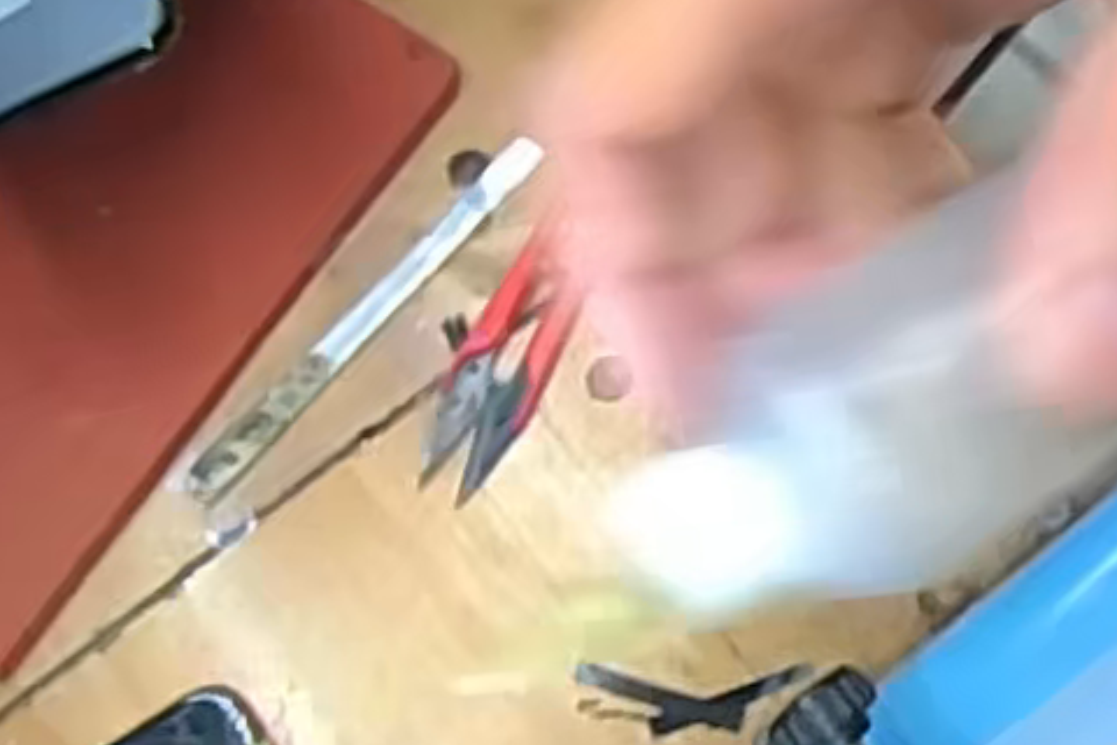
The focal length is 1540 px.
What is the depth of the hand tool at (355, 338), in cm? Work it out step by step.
Opposite edges: (539, 145), (191, 496)
Physical size across the line of sight: about 13.2 cm
Size in pixels = sqrt((539 - 191)^2 + (496 - 145)^2) = 494 px
Distance = focal length * physical size / size in pixels = 1540 * 13.2 / 494 = 41.1 cm
